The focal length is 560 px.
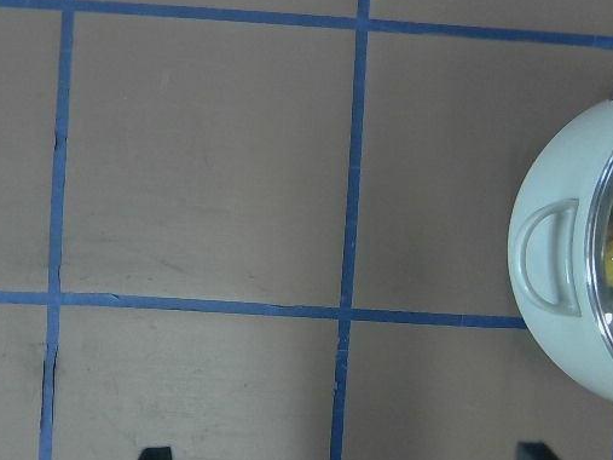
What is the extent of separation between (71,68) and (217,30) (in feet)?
0.40

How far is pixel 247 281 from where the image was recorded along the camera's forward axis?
0.46m

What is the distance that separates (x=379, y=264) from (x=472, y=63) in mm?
181

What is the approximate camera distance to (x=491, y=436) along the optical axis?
1.515 ft

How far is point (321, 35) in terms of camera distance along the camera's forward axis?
1.512ft

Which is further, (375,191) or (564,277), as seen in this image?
(375,191)

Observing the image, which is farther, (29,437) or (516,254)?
(29,437)

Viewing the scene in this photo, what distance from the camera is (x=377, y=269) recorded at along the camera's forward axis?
18.10 inches

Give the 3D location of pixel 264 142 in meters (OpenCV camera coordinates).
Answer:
(-0.034, -0.071, 0.458)

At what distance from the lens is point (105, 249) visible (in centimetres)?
45.1

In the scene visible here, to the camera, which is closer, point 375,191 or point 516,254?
point 516,254

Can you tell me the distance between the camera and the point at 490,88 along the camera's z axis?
0.47 m

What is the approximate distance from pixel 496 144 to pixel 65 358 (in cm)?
39.3

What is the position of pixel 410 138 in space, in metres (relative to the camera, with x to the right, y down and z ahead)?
(0.085, -0.075, 0.462)

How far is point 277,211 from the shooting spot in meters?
0.46

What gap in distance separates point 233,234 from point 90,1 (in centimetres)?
21.9

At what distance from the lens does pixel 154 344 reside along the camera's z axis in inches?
17.79

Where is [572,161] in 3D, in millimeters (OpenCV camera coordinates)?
(174, -45, 371)

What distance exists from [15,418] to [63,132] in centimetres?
23.6

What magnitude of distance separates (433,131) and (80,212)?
0.967 ft

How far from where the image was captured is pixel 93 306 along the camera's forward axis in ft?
1.48
